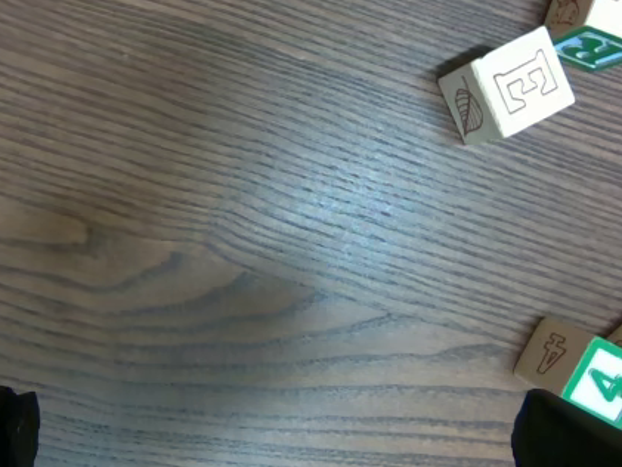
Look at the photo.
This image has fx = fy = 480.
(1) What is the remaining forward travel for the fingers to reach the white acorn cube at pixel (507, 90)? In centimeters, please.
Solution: 10.9 centimeters along the approach axis.
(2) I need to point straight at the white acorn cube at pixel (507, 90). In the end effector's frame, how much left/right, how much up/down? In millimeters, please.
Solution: It's 91 millimeters right and 47 millimeters up.
